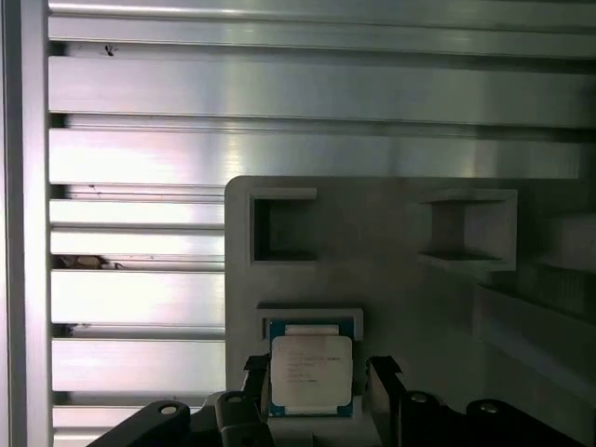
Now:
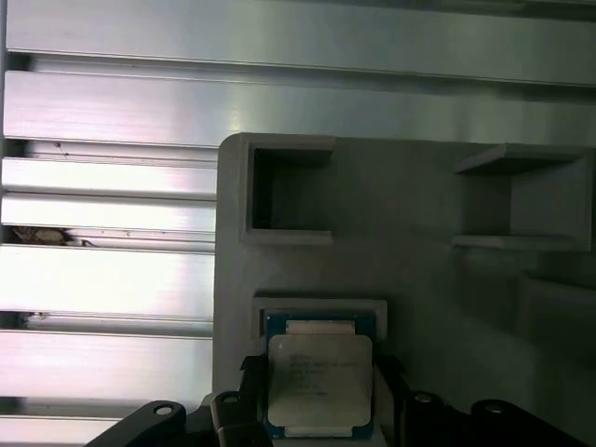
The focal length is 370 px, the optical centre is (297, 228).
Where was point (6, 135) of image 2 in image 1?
[51, 181]
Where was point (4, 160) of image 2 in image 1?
[50, 202]
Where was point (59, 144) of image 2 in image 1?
[93, 186]
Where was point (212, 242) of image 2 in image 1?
[222, 264]
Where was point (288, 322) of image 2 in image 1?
[286, 326]
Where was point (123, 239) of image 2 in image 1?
[148, 261]
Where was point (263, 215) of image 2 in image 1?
[262, 244]
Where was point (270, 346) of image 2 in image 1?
[273, 345]
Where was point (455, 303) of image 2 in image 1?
[421, 308]
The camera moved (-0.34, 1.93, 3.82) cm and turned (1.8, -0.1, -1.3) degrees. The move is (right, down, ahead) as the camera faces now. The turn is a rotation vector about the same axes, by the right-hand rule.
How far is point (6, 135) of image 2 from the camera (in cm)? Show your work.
In image 1: (51, 181)
Lens distortion: small
Without the rotation = (51, 181) rotated by (-1.8, 0.1, 1.3) degrees = (54, 187)
Parallax in y = 187 - 135 = 52 px
Pixels from centre = 187 - 228 = -41 px
Depth = (focal length * move down - pixels from centre * move ahead) / parallax = (370 * 1.93 - (-41) * 3.82) / 52 = (714.1 - (-156.62)) / 52 = 870.72 / 52 = 16.7 cm
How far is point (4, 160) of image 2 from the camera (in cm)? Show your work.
In image 1: (50, 202)
Lens distortion: small
Without the rotation = (50, 202) rotated by (-1.8, 0.1, 1.3) degrees = (52, 208)
Parallax in x = 52 - 4 = 48 px
Pixels from centre = 52 - 297 = -245 px
Depth = (focal length * move right - pixels from centre * move ahead) / parallax = (370 * (-0.34) - (-245) * 3.82) / 48 = (-125.8 - (-935.9)) / 48 = 810.1 / 48 = 16.9 cm
